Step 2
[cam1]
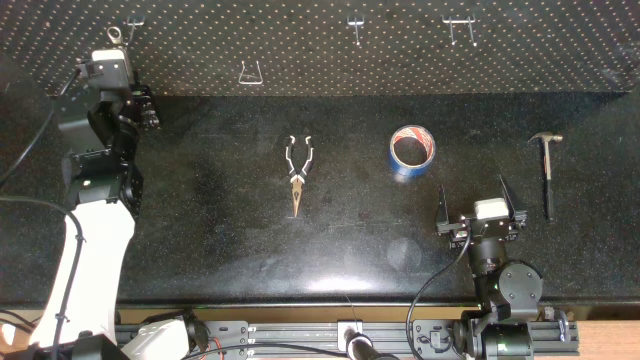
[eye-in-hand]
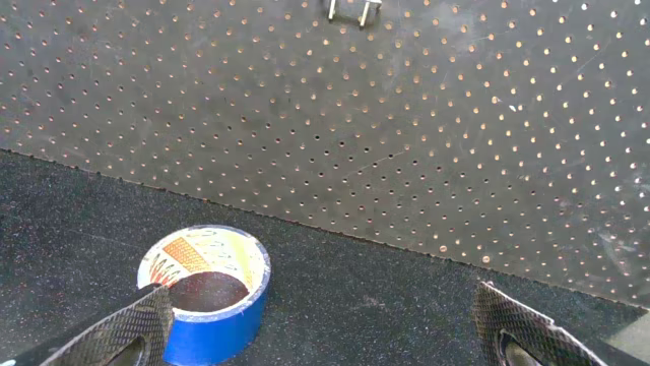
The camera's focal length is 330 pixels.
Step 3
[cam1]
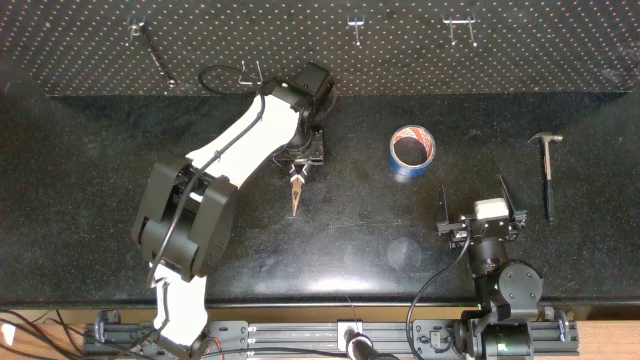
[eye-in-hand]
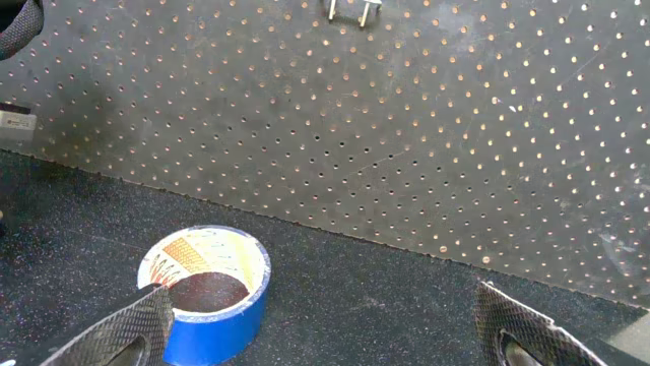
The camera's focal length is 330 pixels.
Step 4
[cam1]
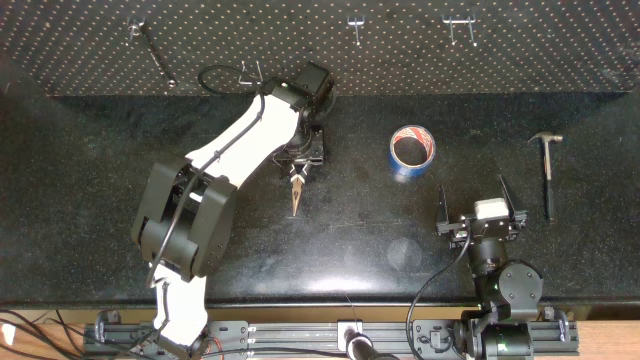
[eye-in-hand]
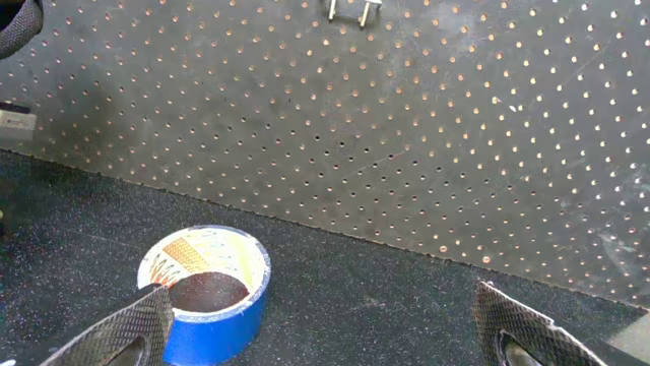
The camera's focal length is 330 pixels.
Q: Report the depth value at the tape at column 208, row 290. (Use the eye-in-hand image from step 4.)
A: about 27.7 cm
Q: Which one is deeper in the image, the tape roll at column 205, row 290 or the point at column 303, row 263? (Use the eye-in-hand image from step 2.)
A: the point at column 303, row 263
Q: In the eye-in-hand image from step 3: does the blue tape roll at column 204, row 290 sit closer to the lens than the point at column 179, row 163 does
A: yes
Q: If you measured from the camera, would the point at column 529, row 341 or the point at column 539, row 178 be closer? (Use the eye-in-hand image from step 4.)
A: the point at column 529, row 341
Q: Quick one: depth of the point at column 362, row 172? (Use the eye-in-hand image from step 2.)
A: about 35.2 cm
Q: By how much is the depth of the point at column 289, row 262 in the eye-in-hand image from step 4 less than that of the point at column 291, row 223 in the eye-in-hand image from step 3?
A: 5.5 cm
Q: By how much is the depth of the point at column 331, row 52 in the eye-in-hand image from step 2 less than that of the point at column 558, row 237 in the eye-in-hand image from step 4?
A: 5.7 cm
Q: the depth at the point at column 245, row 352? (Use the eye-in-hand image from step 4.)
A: about 24.0 cm
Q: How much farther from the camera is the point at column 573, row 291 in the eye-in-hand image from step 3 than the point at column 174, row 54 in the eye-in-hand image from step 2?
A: 7.0 cm
